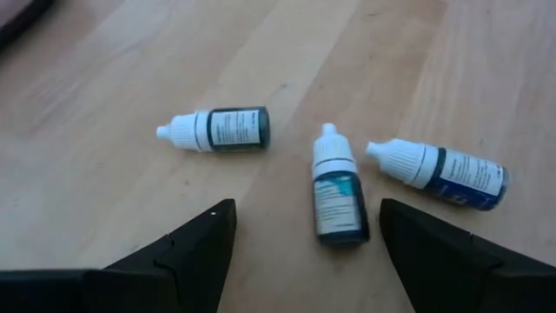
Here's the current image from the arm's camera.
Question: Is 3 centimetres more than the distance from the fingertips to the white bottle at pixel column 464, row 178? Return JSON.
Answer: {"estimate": false}

